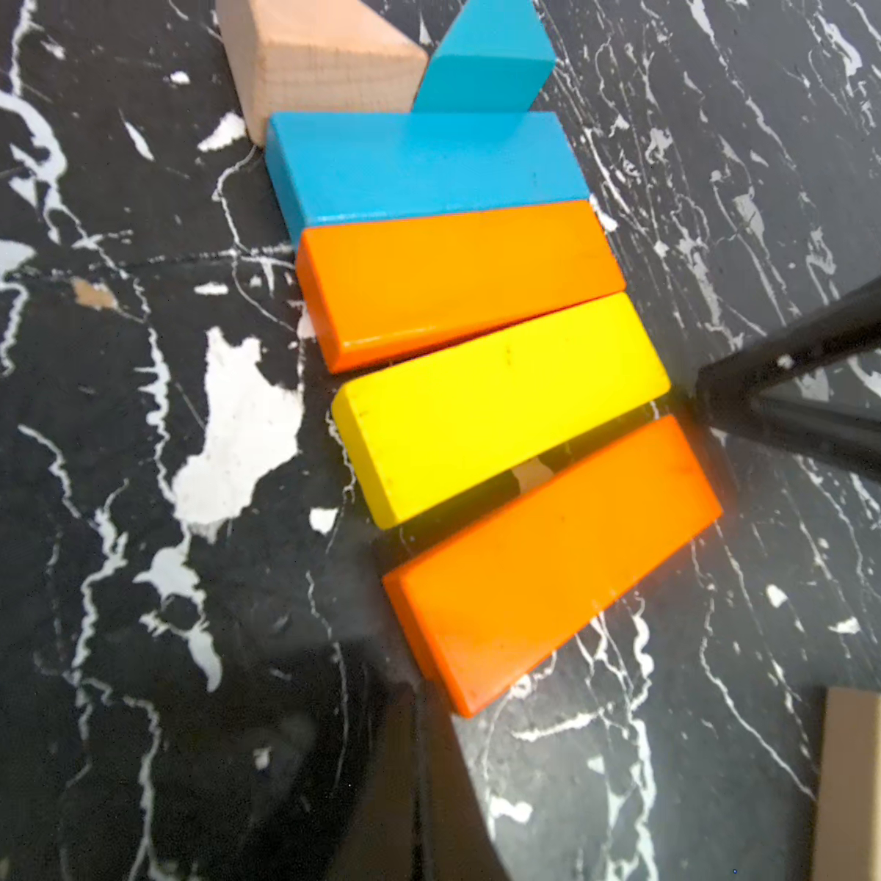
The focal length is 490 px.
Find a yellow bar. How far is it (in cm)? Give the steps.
Position in the image: (455, 414)
Edges: (468, 341), (526, 459)
Size in pixels = √((526 - 468)² + (459 - 341)²) = 131 px
Physical size ≈ 2.9 cm
Distance from the camera = focal length · physical size / size in pixels = 490 · 2.9 / 131 = 10.8 cm
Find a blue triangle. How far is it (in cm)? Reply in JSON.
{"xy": [494, 59], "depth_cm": 12.7}
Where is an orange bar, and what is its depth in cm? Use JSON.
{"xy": [504, 592], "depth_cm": 10.3}
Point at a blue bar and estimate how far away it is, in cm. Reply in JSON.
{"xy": [352, 167], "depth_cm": 12.0}
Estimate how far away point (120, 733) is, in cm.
8.6
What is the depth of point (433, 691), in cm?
9.5
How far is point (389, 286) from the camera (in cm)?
11.5
